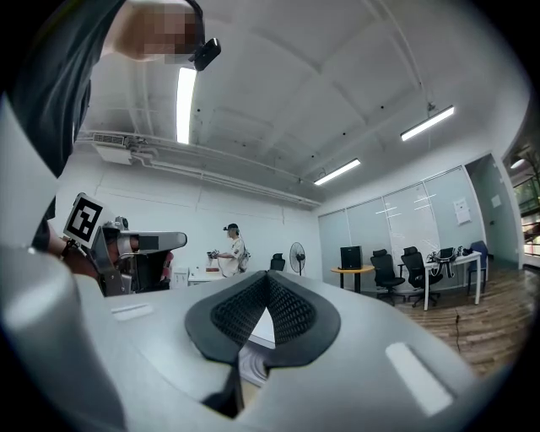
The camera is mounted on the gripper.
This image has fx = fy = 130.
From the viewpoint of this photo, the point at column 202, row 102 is 1.991 metres away.
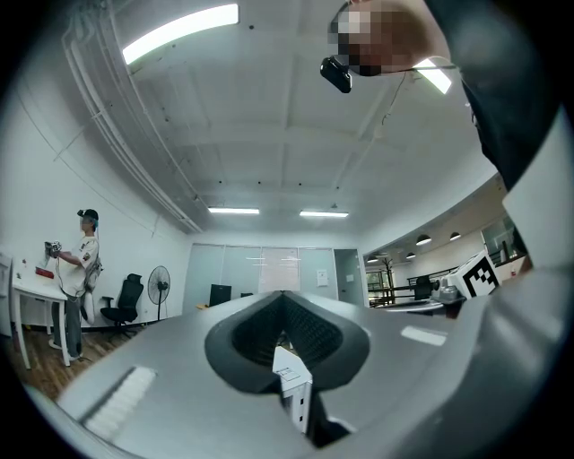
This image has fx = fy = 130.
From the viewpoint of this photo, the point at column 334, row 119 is 2.301 metres away.
